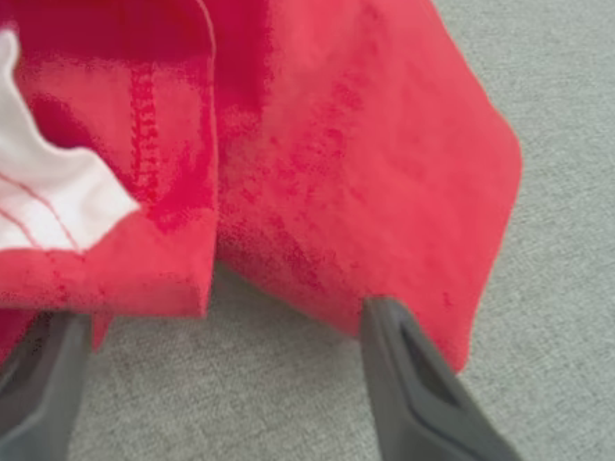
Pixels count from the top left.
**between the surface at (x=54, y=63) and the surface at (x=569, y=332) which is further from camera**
the surface at (x=569, y=332)

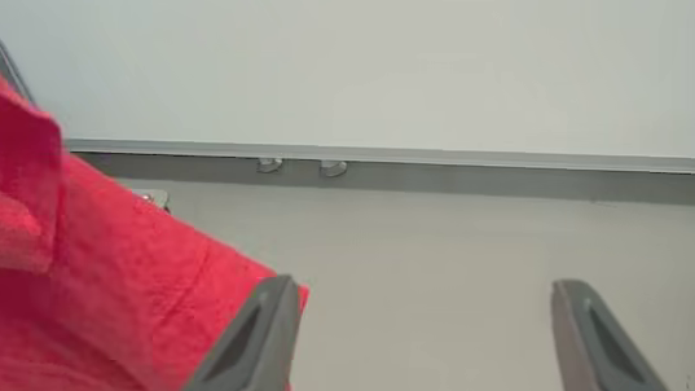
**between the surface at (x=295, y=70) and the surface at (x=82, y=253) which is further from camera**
the surface at (x=295, y=70)

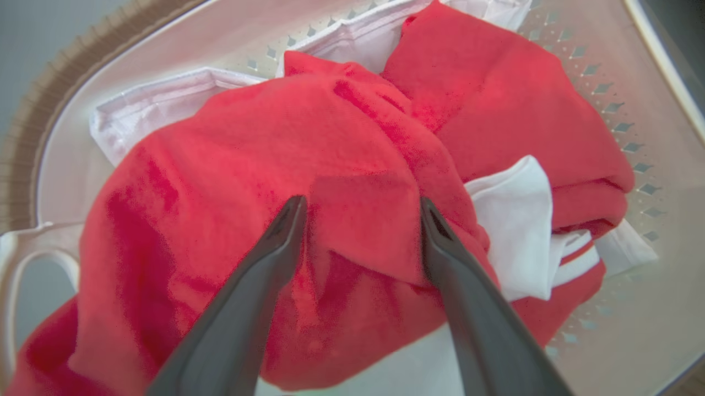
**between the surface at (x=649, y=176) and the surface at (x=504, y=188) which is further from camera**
the surface at (x=649, y=176)

